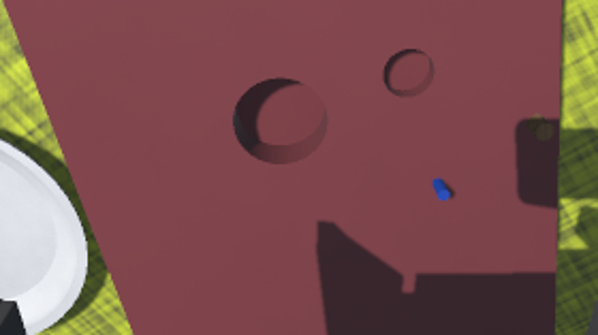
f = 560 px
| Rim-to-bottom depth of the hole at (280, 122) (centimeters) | 1.5 |
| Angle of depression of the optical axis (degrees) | 61 |
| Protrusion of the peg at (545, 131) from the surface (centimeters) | 0.7 |
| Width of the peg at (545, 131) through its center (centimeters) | 0.6 |
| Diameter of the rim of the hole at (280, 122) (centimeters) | 3.3 |
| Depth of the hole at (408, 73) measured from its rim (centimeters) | 0.7 |
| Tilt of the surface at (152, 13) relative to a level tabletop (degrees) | 0 |
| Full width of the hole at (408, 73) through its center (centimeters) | 1.7 |
